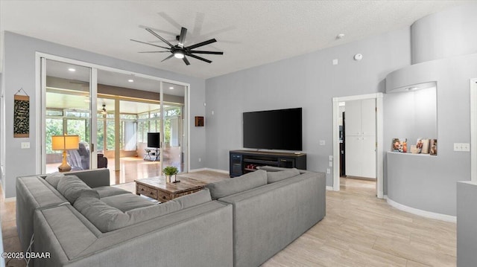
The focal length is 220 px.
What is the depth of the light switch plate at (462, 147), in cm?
310.0
